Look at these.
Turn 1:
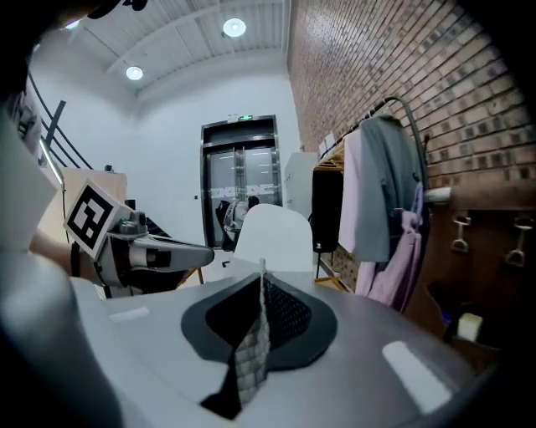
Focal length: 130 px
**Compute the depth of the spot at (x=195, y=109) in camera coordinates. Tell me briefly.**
Maybe 2.65 m.

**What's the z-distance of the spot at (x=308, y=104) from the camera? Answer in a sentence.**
That's 1.82 m.

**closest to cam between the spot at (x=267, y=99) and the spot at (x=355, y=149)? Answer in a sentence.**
That's the spot at (x=355, y=149).

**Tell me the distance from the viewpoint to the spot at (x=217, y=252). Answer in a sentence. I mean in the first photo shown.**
The depth is 2.79 m.

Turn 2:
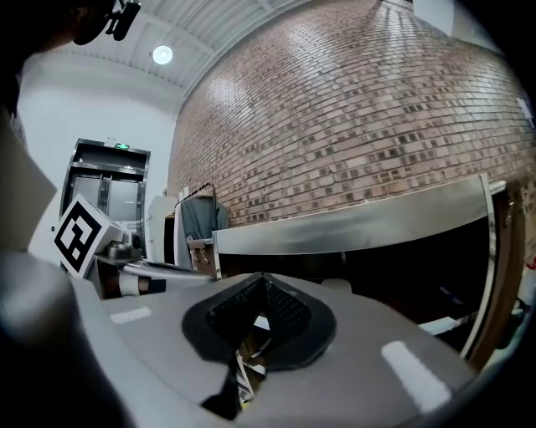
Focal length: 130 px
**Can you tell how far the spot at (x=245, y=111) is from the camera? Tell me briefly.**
1.13 m, roughly.

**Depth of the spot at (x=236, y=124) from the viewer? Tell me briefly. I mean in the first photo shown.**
2.73 m or so.

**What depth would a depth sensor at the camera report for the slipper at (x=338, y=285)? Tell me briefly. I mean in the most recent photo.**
0.41 m.

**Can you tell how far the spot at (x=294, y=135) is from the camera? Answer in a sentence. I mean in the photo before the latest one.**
It's 2.76 m away.

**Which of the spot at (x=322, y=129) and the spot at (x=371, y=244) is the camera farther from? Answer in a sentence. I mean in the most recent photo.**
The more distant is the spot at (x=322, y=129).

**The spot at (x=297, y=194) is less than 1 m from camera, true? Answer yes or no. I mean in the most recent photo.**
yes

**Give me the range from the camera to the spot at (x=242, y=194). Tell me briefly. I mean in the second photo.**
Close to 1.08 m.

